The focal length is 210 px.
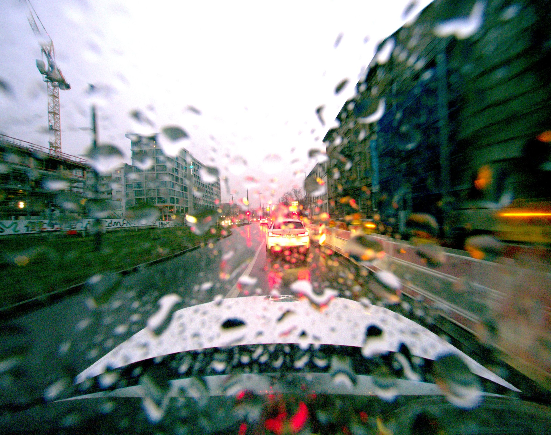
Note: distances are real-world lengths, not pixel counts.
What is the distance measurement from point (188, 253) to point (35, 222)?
42403 millimetres

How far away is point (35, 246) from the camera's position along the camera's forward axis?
64.7 ft

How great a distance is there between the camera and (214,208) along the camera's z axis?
37412 millimetres

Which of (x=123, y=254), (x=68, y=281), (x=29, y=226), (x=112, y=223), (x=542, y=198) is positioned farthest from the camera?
(x=112, y=223)

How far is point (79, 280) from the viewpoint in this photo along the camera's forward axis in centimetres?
531

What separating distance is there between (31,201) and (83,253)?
150 feet

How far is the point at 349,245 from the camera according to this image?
5.99 m

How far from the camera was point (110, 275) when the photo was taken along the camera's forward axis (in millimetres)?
5611

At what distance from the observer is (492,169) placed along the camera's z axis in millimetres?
3020

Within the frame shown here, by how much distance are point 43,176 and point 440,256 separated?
209ft

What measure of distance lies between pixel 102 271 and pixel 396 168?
1301cm

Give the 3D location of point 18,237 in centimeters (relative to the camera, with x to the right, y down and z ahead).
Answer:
(-3881, 300, 3218)

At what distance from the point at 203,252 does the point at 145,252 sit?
2586mm

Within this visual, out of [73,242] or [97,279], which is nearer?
[97,279]

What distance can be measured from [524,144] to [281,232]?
6206mm

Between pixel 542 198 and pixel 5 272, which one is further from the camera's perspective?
pixel 5 272

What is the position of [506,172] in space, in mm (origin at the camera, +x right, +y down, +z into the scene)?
(3224, -620, 2872)

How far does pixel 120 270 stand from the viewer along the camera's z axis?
6.18 meters

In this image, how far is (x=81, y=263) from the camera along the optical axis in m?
7.92

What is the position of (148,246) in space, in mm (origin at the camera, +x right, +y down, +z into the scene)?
(-7914, 1771, 13160)

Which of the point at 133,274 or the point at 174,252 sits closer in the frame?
the point at 133,274

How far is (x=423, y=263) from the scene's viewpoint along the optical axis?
10.9 feet

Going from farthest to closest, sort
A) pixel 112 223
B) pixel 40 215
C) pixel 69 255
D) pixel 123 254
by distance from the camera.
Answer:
pixel 112 223 > pixel 40 215 > pixel 69 255 > pixel 123 254
